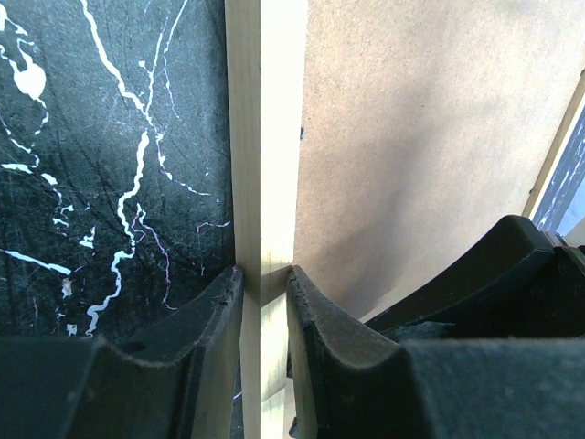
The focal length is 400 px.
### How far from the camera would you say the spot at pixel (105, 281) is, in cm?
11.1 centimetres

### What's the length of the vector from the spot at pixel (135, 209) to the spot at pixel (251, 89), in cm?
4.6 centimetres

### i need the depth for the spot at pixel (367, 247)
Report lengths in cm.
20.8 centimetres

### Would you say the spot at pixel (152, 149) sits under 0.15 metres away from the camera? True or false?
true

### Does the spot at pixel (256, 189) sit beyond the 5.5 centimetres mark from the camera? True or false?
true

